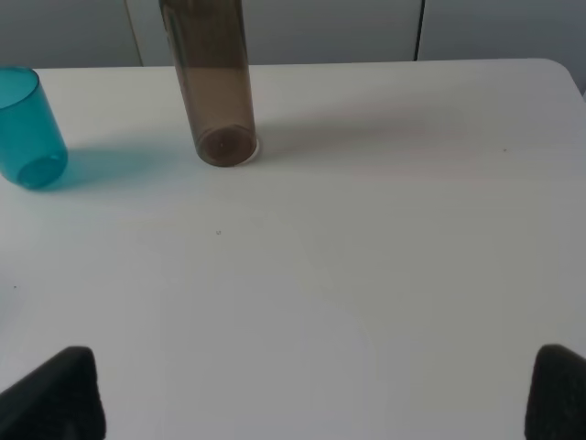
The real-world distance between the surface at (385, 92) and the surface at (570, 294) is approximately 25.2 centimetres.
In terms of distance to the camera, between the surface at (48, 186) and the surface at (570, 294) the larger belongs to the surface at (48, 186).
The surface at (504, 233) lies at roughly 40.0 centimetres from the camera.
